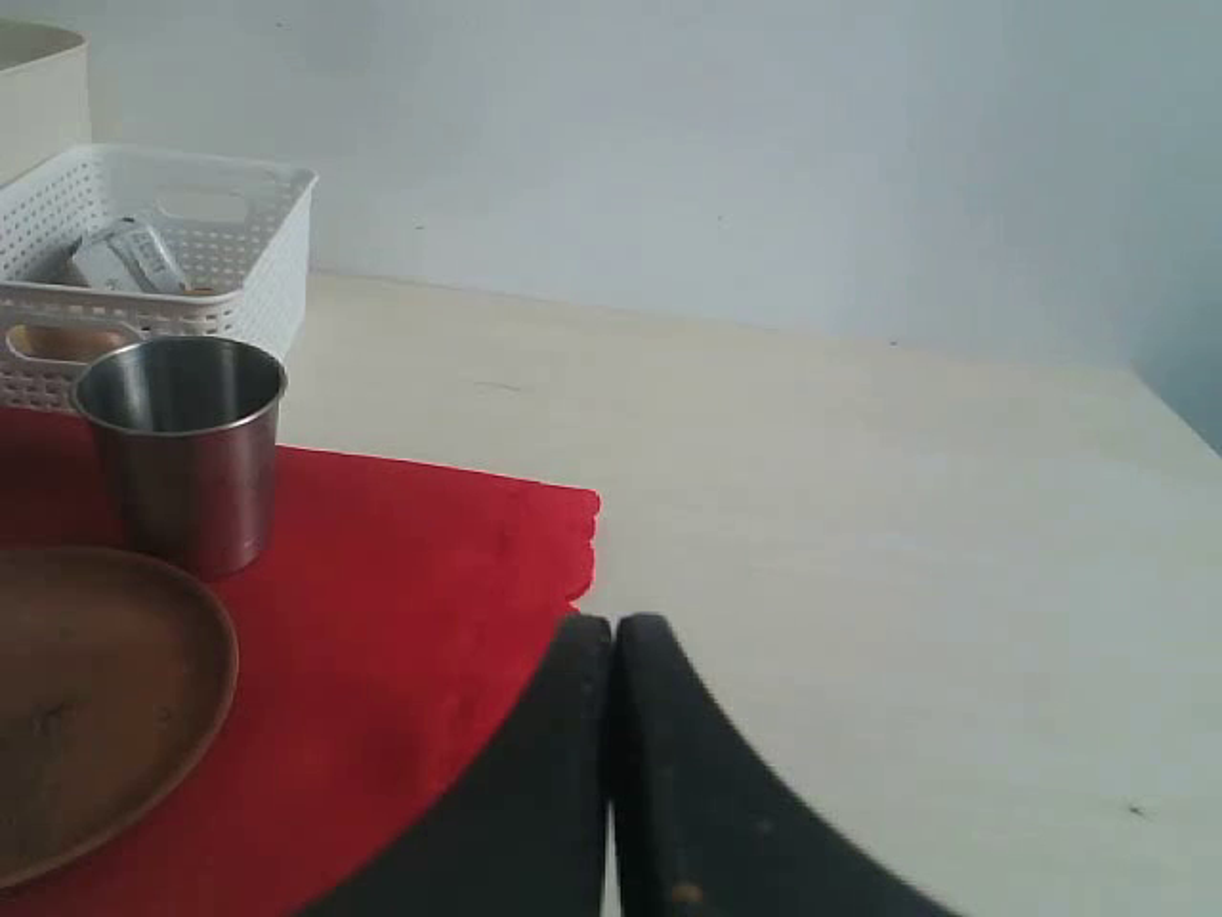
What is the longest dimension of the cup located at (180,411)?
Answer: It comes to about 93 millimetres.
